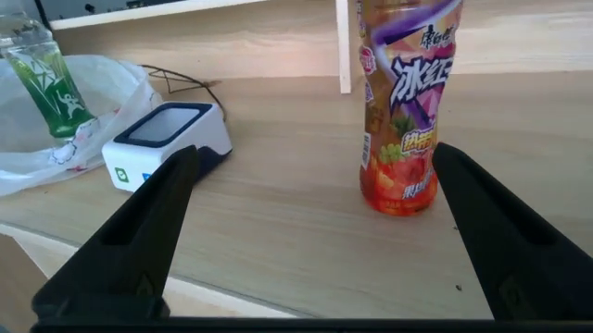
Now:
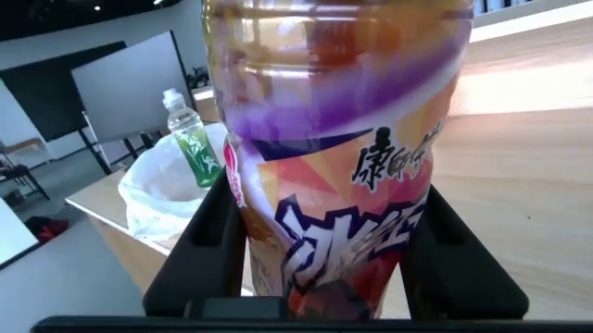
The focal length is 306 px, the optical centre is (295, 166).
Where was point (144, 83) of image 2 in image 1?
out of view
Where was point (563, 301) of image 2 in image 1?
hidden
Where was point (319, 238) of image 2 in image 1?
moved
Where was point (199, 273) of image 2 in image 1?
on the gripper
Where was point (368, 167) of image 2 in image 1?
moved
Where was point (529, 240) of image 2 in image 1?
hidden
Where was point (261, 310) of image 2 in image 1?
on the gripper
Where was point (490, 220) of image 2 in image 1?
hidden
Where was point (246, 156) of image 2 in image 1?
moved
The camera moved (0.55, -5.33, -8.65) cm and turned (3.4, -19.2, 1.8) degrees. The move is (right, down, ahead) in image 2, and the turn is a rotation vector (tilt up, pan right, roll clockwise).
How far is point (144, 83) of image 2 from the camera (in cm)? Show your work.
Match in image 1: out of view, so can't triangulate
Estimated depth ~ 112.2 cm
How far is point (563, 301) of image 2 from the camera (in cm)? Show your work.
Match in image 1: hidden, so can't triangulate
Estimated depth ~ 23.9 cm
